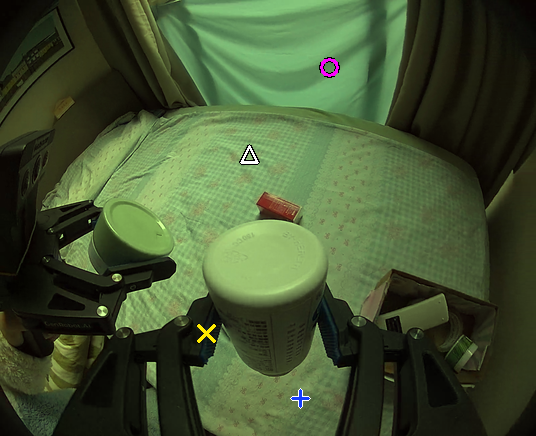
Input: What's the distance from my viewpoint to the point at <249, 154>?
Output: Roughly 62.8 centimetres.
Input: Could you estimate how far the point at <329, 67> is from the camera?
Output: The depth is 65.5 centimetres.
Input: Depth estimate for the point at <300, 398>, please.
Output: Roughly 30.6 centimetres from the viewpoint.
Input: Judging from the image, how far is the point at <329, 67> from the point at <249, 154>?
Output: approx 56.4 centimetres
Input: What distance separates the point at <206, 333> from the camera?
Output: The depth is 7.5 centimetres.
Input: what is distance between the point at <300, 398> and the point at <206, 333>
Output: Around 38.3 centimetres.
